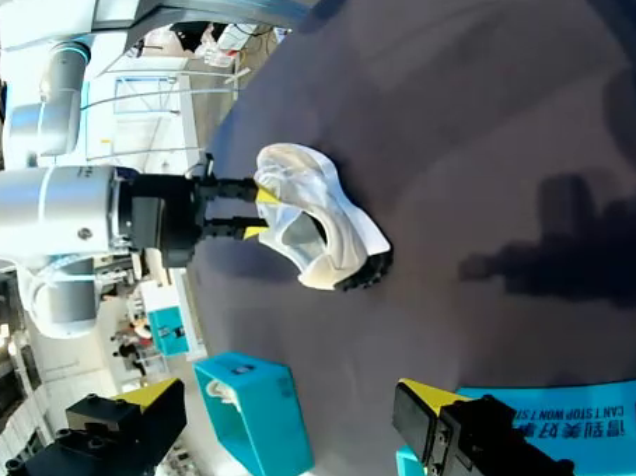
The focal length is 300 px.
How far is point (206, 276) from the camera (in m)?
1.006
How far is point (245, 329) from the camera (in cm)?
80.3
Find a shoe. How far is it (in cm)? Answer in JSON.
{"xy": [327, 216], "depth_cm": 36.0}
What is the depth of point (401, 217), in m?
0.353
